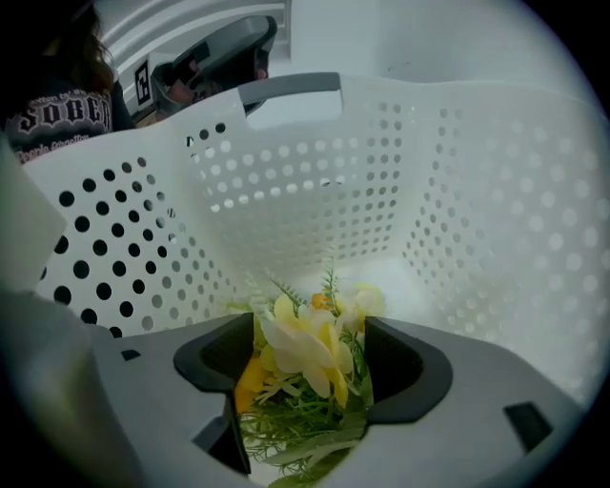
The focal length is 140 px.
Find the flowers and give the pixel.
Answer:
[303, 355]

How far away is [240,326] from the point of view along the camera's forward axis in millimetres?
65

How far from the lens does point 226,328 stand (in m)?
0.057

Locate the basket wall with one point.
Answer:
(314, 190)
